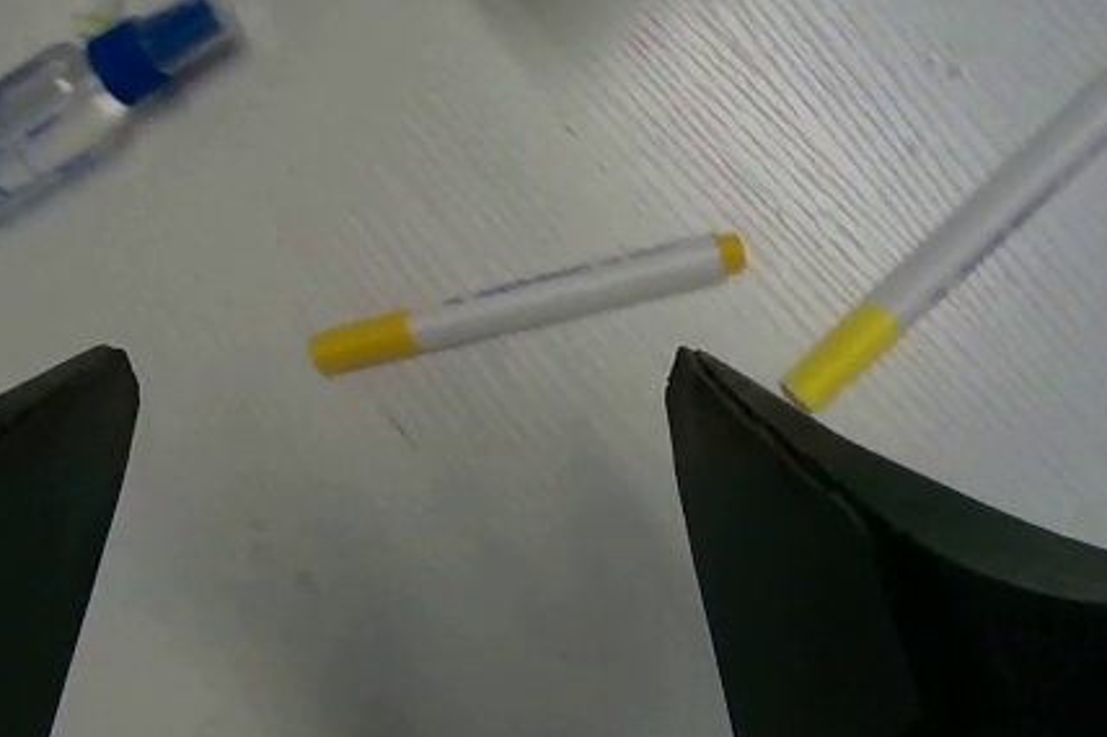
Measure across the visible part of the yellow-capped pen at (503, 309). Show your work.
Real span ≈ 12.2 cm
Opposite edges: (314, 357), (744, 250)
Apparent span = √((744 − 314)² + (357 − 250)²) = 443 px
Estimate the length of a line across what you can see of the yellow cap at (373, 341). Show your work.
Real span ≈ 2.9 cm
Opposite edges: (314, 358), (409, 332)
Apparent span = √((409 − 314)² + (358 − 332)²) = 98 px
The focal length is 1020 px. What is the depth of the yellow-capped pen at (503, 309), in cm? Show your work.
Depth = focal length × real span / apparent span = 1020 × 12.2 / 443 = 28.1 cm
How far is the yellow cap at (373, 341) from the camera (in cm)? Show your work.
Depth = focal length × real span / apparent span = 1020 × 2.9 / 98 = 30.2 cm
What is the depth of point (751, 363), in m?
0.270
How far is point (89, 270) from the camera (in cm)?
31.5
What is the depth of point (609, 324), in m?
0.279
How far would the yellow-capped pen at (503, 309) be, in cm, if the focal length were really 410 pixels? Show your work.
Depth = focal length × real span / apparent span = 410 × 12.2 / 443 = 11.3 cm
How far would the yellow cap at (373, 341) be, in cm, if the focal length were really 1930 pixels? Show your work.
Depth = focal length × real span / apparent span = 1930 × 2.9 / 98 = 57.1 cm
